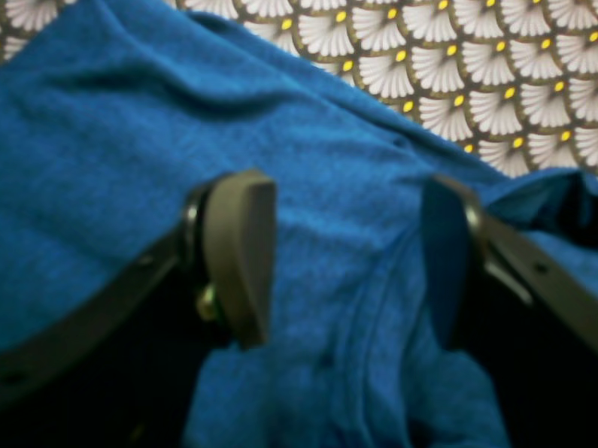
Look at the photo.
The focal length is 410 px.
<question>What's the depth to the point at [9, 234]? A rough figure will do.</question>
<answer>7 inches</answer>
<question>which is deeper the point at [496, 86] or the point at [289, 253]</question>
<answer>the point at [496, 86]</answer>
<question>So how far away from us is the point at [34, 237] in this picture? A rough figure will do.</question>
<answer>7 inches</answer>
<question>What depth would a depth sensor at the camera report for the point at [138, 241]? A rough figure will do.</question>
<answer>6 inches</answer>
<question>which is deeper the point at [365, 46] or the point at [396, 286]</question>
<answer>the point at [365, 46]</answer>
